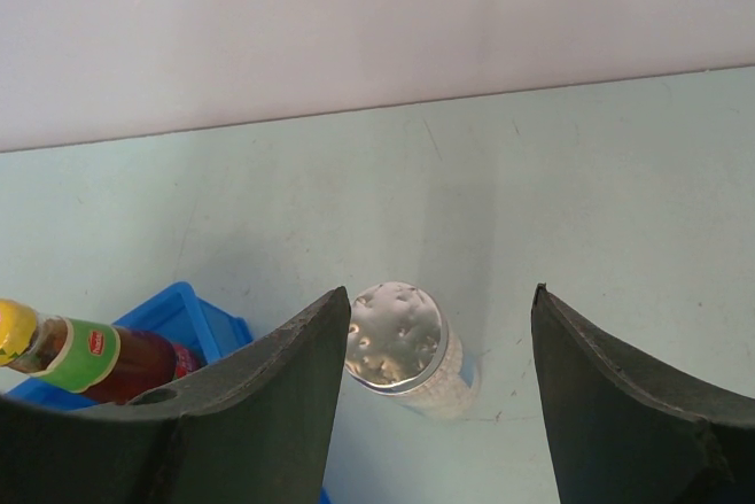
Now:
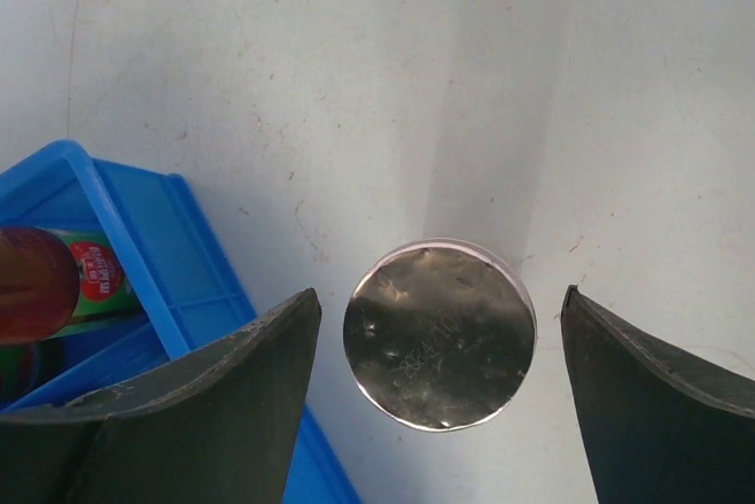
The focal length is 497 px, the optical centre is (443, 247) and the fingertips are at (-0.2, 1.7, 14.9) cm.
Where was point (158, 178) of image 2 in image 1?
[229, 318]
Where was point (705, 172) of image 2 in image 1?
[604, 278]
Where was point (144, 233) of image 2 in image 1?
[221, 346]
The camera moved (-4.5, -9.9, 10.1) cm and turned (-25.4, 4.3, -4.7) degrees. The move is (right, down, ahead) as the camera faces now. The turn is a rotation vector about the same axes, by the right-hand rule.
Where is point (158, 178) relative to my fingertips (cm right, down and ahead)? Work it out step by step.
Same point in image 1: (229, 318)
Lens distortion: small
Without the rotation = (229, 318) rotated by (25.4, -4.3, 4.7) degrees = (176, 69)
Disparity in y = 69 - 178 = -109 px
Pixels from centre = 69 - 247 = -178 px
Depth = (focal length * move down - pixels from centre * move ahead) / disparity = (497 * (-9.9) - (-178) * 10.1) / (-109) = (-4920.3 - (-1797.8)) / (-109) = -3122.5 / (-109) = 28.6 cm
Right of the camera: about -16.6 cm
Down from the camera: about -4.0 cm
From the fingertips = (right, down, depth) - fingertips = (-16.6, -4.0, 28.6) - (-0.2, 1.7, 14.9) = (-16.4, -5.7, 13.7) cm
Between the fingers? no
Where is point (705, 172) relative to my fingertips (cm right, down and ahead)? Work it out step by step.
Same point in image 1: (604, 278)
Lens distortion: small
Without the rotation = (604, 278) rotated by (25.4, -4.3, 4.7) degrees = (579, 63)
Disparity in x = 579 - 705 = -126 px
Pixels from centre = 579 - 443 = 136 px
Depth = (focal length * move right - pixels from centre * move ahead) / disparity = (497 * (-4.5) - 136 * 10.1) / (-126) = (-2236.5 - 1373.6) / (-126) = -3610.1 / (-126) = 28.7 cm
Right of the camera: about 15.3 cm
Down from the camera: about -4.4 cm
From the fingertips = (right, down, depth) - fingertips = (15.3, -4.4, 28.7) - (-0.2, 1.7, 14.9) = (15.5, -6.1, 13.8) cm
Between the fingers? no
